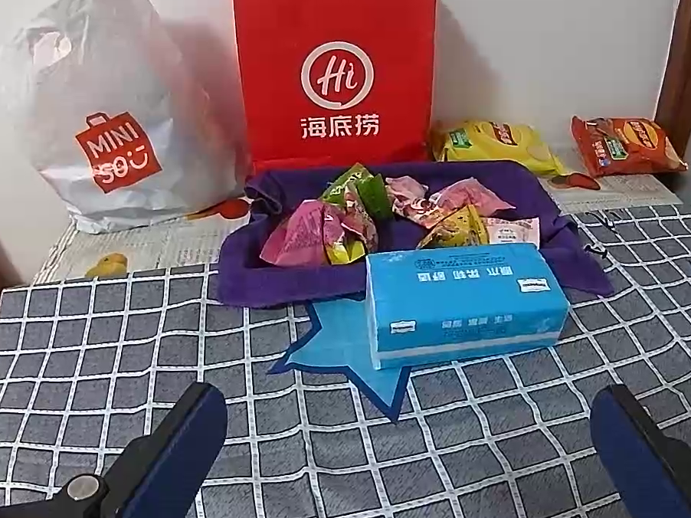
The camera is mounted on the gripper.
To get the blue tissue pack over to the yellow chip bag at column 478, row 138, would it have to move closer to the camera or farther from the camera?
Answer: farther
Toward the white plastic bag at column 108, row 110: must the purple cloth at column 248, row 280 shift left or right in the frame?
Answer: left
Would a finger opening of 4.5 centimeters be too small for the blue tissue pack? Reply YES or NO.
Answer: YES
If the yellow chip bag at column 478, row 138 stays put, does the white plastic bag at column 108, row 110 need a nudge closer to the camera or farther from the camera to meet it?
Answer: farther
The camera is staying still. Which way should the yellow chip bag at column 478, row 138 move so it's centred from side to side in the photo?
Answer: left
